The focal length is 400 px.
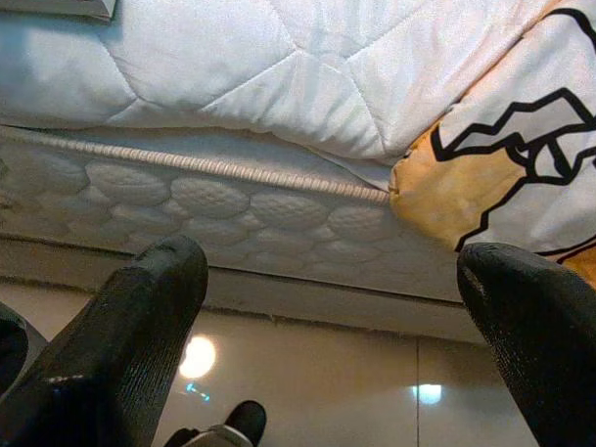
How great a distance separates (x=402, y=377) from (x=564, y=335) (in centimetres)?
71.0

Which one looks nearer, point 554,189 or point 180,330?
point 180,330

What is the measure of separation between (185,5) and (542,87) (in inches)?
9.16

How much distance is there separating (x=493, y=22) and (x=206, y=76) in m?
0.197

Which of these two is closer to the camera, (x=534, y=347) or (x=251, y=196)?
(x=534, y=347)

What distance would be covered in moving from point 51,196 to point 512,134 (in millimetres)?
385

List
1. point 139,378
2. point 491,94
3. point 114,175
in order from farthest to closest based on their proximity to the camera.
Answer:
point 114,175 → point 491,94 → point 139,378

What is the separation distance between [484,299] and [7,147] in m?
0.356

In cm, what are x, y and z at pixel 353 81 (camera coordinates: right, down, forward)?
(3.7, -9.5, 26.3)

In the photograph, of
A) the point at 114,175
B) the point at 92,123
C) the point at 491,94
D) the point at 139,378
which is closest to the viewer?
the point at 139,378

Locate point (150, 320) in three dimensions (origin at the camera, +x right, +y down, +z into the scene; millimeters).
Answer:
(-25, 17, 68)

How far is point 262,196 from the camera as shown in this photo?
32.8 cm

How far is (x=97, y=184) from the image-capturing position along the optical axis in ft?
1.116

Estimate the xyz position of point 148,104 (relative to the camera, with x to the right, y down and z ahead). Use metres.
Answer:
(-0.100, -0.080, 0.264)

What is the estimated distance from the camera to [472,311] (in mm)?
100

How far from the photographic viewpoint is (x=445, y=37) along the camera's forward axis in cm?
26.5

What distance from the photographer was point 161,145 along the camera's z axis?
29.9cm

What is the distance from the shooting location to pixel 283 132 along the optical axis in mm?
275

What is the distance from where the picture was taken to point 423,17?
0.878ft

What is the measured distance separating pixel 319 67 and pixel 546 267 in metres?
0.219

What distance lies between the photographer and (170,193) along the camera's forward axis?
1.114 feet

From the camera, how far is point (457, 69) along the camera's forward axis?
0.855ft

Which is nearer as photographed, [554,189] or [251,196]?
[554,189]
